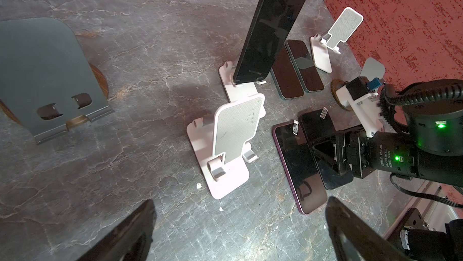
the black phone at x=289, y=87 side relative to gripper (left/right): Right.
gripper tip distance to the white phone stand at x=221, y=133: 0.09 m.
sideways alignment to the purple-edged phone at x=306, y=183: 0.12 m to the right.
